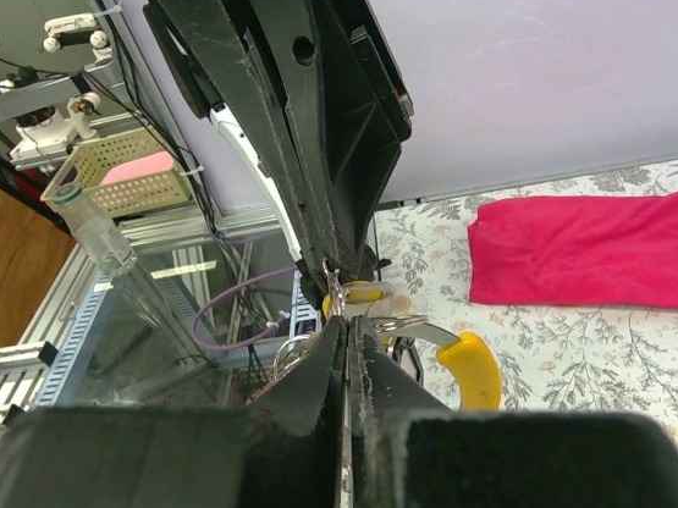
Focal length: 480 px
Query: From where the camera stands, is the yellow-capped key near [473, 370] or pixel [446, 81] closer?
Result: yellow-capped key near [473, 370]
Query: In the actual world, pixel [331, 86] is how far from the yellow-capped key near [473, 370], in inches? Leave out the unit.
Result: 4.8
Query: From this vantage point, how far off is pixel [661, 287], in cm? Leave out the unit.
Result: 56.1
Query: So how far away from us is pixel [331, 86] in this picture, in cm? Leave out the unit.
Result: 19.1
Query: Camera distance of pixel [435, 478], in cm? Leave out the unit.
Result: 3.1
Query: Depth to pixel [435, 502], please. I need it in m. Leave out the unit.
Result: 0.030
